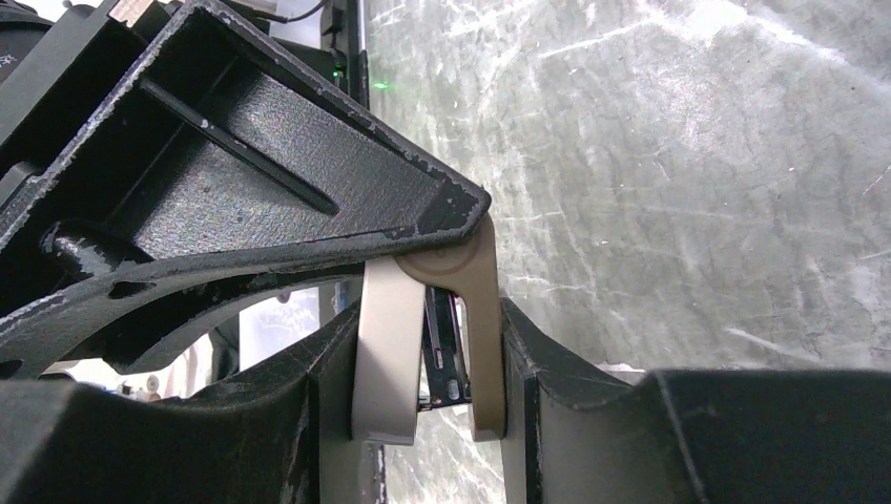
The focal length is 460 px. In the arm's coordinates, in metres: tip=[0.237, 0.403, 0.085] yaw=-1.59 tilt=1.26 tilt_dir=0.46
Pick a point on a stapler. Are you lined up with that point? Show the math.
Stapler: at (484, 358)
Where the gripper would land if lowered vertically: (436, 307)
Error right in the image ~ 0.038 m
Error up in the image ~ -0.013 m
Image right, in the arm's axes = (cos(yaw), sin(yaw)) = (cos(-1.59), sin(-1.59)) = (-0.019, -1.000)
Image up, in the arm's axes = (-sin(yaw), cos(yaw)) = (1.000, -0.019)
Move = error right * image right + error up * image up = 0.038 * (-0.019, -1.000) + (-0.013) * (1.000, -0.019) = (-0.014, -0.038) m
Target = tip + move = (0.237, 0.403) + (-0.014, -0.038) = (0.223, 0.365) m
Distance to move = sqrt((-0.014)**2 + (-0.038)**2) = 0.040 m
Lined up (within 0.02 m)? 0.040 >= 0.02, so no
